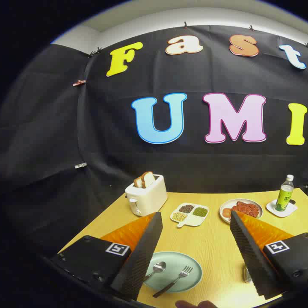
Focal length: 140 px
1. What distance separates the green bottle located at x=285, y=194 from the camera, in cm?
~35.9 centimeters
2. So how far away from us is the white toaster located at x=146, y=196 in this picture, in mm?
~601 millimeters
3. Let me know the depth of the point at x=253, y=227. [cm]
~8.2 centimeters
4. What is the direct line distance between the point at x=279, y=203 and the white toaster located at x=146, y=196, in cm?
~60.2 centimeters
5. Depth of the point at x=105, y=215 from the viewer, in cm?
~68.4 centimeters
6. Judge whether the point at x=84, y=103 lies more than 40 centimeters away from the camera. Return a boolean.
True
